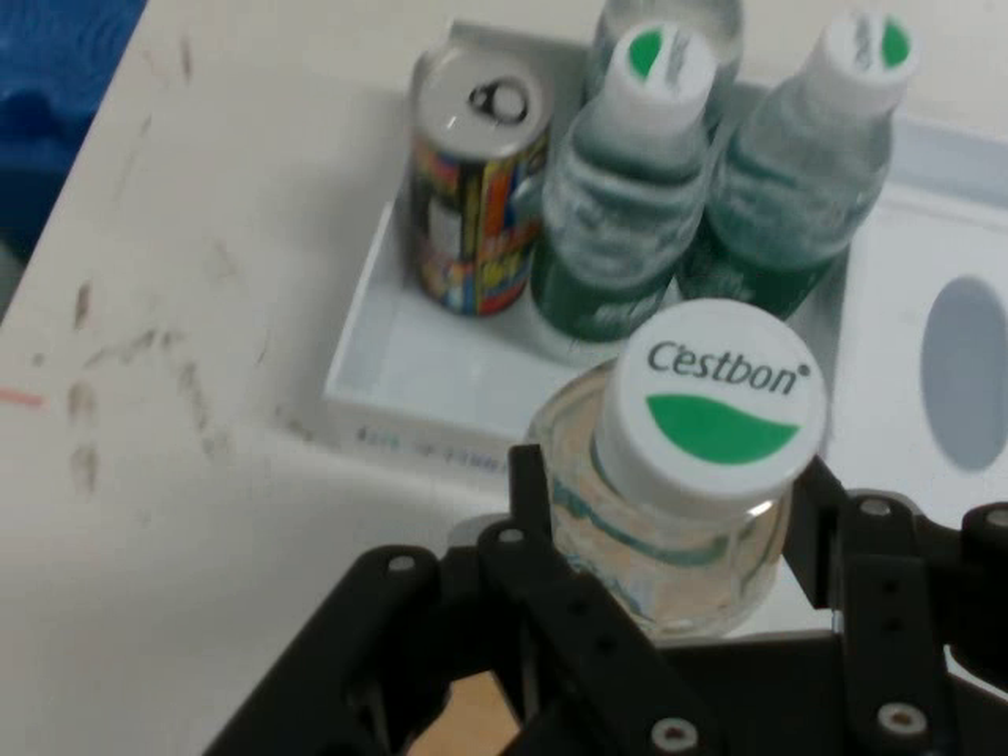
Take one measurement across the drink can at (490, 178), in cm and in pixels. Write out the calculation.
Physical size ≈ 5.1 cm
Edges: (411, 177), (541, 180)
Apparent size = √((541 - 411)² + (180 - 177)²) = 130 px
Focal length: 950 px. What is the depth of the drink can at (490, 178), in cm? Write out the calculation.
Depth = focal length × physical size / apparent size = 950 × 5.1 / 130 = 37.3 cm
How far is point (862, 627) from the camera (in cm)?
11.0
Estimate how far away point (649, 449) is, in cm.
14.8
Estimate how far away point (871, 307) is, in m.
0.489
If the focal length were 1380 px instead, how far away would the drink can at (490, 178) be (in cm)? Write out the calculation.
Depth = focal length × physical size / apparent size = 1380 × 5.1 / 130 = 54.1 cm
